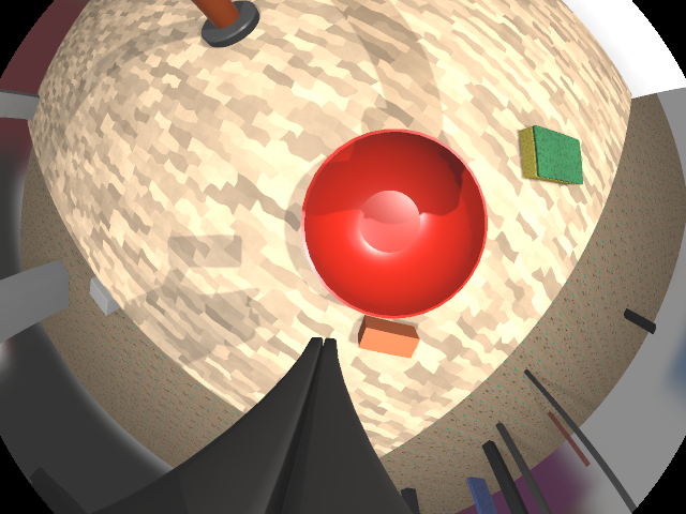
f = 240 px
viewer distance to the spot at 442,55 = 8.7 in
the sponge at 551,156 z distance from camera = 8.2 in
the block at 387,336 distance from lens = 10.6 in
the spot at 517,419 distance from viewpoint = 58.4 in
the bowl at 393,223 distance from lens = 10.6 in
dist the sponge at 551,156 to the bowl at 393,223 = 9.4 in
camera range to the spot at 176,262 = 11.5 in
